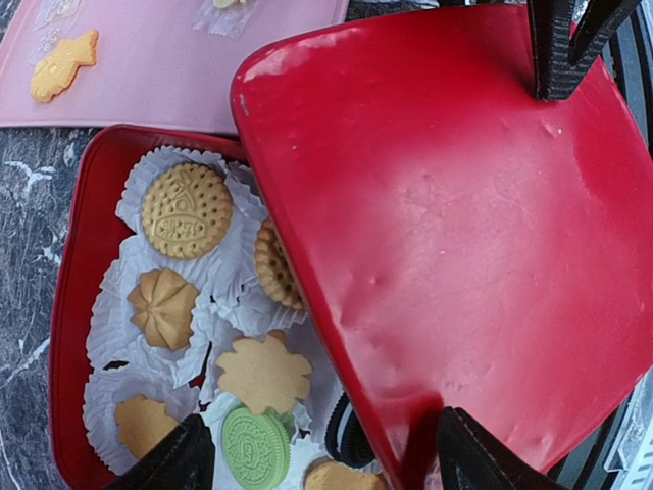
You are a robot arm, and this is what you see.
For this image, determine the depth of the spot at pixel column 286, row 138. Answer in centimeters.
9.9 centimeters
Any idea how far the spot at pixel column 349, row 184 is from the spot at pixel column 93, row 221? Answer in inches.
4.7 inches
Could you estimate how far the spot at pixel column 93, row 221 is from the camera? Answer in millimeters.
138 millimeters
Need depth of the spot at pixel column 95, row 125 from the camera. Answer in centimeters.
16.7 centimeters
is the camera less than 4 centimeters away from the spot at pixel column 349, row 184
No
